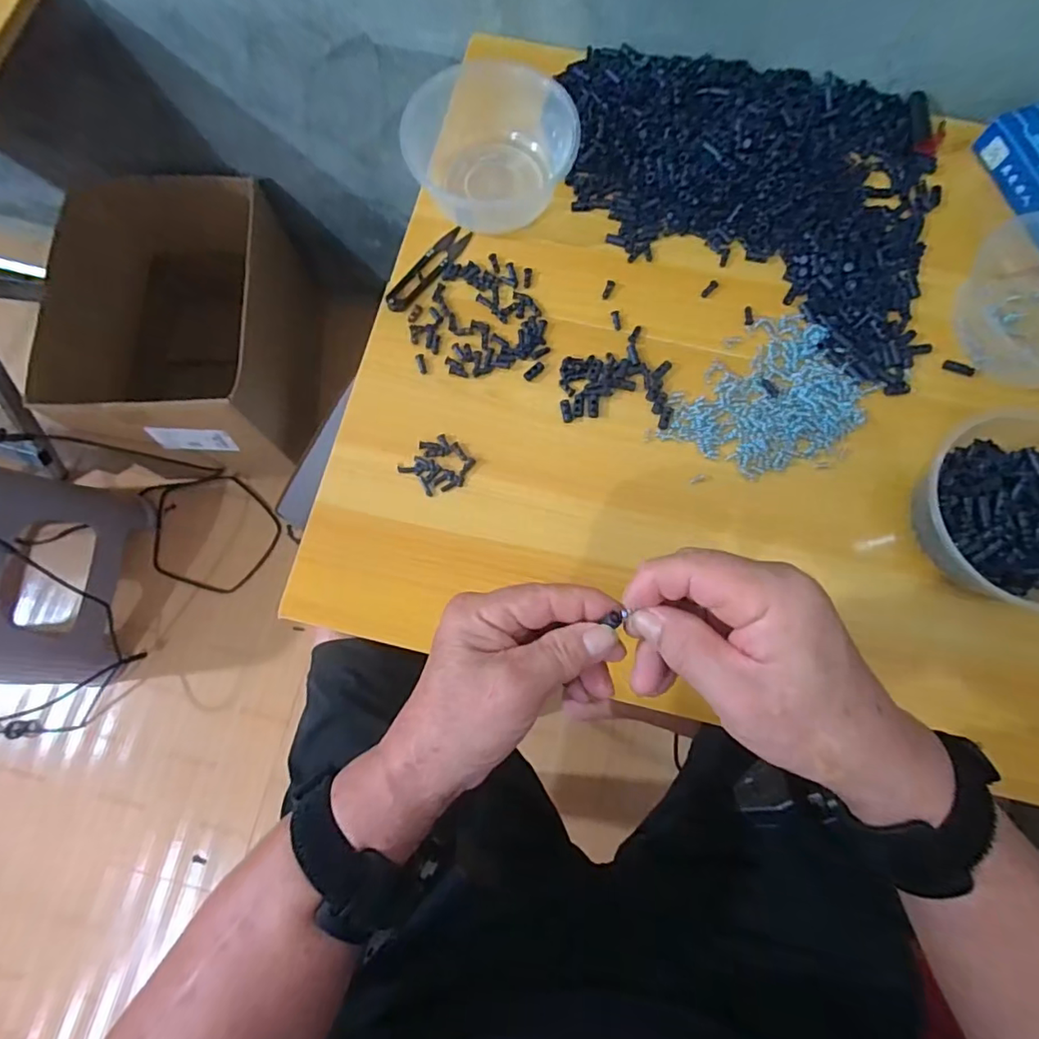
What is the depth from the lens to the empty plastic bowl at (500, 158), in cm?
47.8
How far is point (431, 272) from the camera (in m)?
0.48
